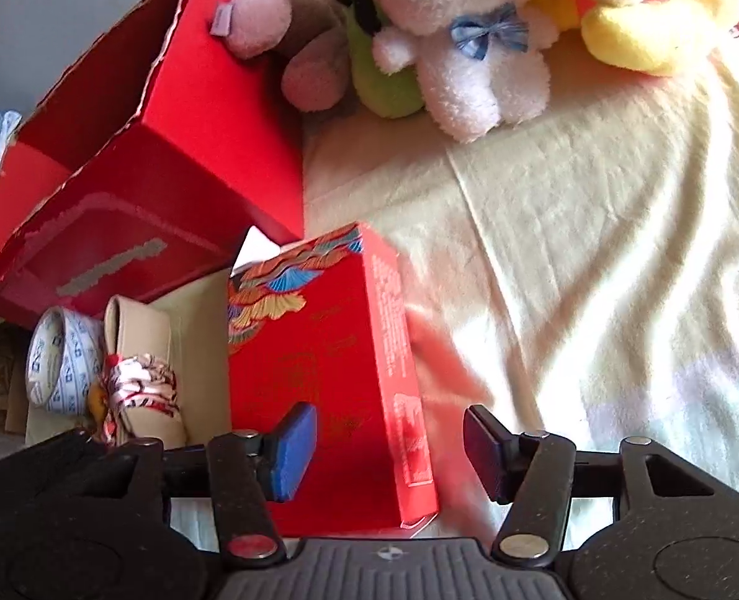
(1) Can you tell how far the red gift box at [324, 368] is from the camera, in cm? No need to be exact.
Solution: 18
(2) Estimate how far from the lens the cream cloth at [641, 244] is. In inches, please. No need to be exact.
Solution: 7
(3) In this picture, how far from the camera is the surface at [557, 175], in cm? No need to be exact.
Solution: 21
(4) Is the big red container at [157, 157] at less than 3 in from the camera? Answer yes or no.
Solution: No.
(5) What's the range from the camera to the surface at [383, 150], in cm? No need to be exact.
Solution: 27
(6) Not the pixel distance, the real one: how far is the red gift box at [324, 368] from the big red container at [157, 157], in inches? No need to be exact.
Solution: 5
